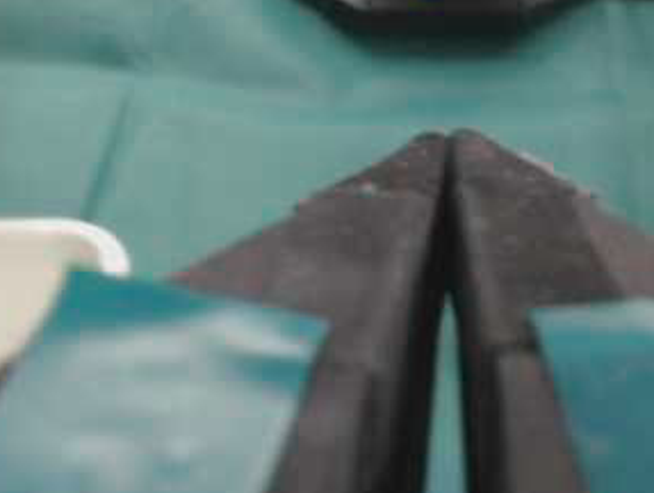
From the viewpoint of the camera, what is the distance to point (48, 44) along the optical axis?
2.494ft

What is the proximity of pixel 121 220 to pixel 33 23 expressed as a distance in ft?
2.121

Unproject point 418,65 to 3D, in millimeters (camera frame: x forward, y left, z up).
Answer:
(744, -47, 93)

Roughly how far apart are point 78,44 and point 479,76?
209mm

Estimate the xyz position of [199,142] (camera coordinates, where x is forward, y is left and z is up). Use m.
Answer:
(0.693, 0.061, 0.049)

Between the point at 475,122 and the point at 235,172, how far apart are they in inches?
4.73

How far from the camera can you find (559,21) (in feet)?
2.541

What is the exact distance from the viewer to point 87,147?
2.264 ft

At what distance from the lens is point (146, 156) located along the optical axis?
2.241ft

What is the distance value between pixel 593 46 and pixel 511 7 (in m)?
0.048

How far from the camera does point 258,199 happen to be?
0.658m

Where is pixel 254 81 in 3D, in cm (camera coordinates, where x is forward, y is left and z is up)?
(73.6, 3.7, 8.4)

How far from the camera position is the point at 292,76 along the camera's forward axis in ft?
2.415

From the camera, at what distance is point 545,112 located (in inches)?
27.90

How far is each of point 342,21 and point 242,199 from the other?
157 millimetres

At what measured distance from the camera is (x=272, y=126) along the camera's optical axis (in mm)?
704

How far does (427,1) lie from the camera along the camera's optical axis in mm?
758
